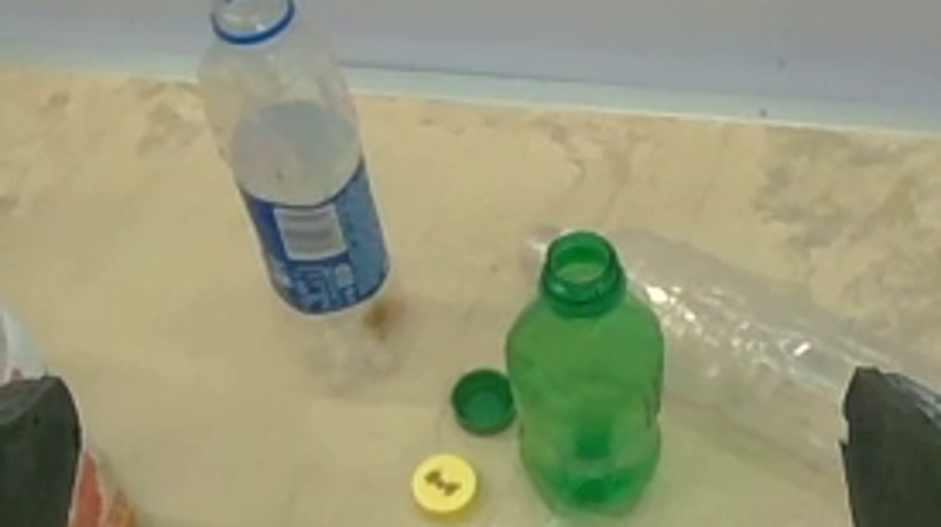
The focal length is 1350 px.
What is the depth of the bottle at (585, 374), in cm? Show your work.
Real size ≈ 5.8 cm
Edge pixels: (511, 374), (662, 374)
Size in the image = 662 − 511 = 151 px
Depth = focal length × real size / size in the image = 1350 × 5.8 / 151 = 51.9 cm
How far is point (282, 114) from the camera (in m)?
0.513
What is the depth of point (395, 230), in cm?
70.5
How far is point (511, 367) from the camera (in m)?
0.530
